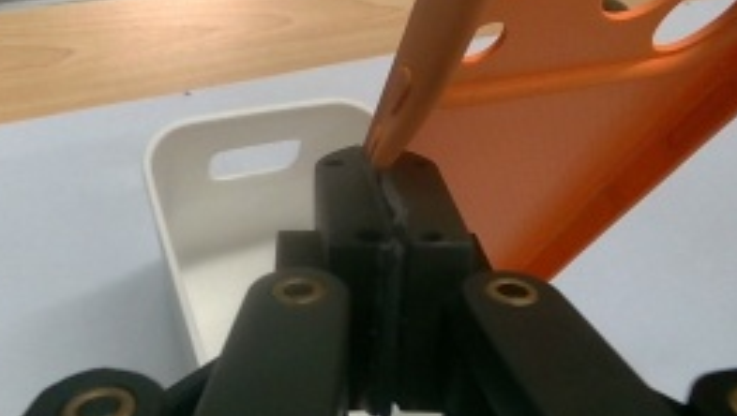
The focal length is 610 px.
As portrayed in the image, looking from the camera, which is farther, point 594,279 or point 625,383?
point 594,279

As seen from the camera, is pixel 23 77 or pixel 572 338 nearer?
pixel 572 338

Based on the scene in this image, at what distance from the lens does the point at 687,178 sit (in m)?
0.413

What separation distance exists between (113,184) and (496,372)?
0.920ft

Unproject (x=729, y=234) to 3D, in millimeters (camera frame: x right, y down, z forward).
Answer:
(227, 18, 398)

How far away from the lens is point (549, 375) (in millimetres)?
65

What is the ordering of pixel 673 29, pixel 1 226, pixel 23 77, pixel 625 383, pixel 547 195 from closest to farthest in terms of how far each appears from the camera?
pixel 625 383, pixel 547 195, pixel 1 226, pixel 23 77, pixel 673 29

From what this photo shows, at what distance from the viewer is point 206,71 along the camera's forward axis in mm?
382

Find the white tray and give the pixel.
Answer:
[170, 192]

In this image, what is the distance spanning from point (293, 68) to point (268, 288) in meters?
0.337

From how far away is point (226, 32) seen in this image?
401 mm

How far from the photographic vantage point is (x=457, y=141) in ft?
0.442

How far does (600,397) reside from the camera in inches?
2.45

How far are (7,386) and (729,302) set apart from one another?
39.1 centimetres

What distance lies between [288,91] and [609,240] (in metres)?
0.209

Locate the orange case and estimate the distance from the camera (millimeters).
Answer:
(603, 96), 142 millimeters

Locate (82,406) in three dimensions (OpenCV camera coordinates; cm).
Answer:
(-3.0, 2.1, 6.1)

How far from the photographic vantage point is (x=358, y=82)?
1.248 ft

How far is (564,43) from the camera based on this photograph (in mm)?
120
